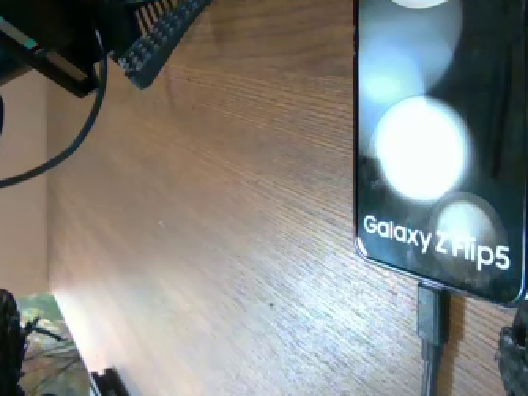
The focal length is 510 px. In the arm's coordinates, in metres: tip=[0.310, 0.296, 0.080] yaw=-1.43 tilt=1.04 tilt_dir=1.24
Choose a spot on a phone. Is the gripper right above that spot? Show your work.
Phone: pixel (451, 56)
Going straight down, the gripper lands at: (522, 256)
Error right in the image ≈ -0.024 m
Error up in the image ≈ 0.058 m
Image right, in the arm's axes = (cos(yaw), sin(yaw)) = (cos(-1.43), sin(-1.43)) = (0.140, -0.990)
Image up, in the arm's axes = (-sin(yaw), cos(yaw)) = (0.990, 0.140)
Move = error right · image right + error up · image up = -0.024 · (0.140, -0.990) + 0.058 · (0.990, 0.140) = (0.054, 0.032) m
New position = tip + move = (0.310, 0.296) + (0.054, 0.032) = (0.364, 0.328) m
Length of the move = √(0.054² + 0.032²) = 0.063 m
Lined up (within 0.02 m)? 0.063 ≥ 0.02, so no
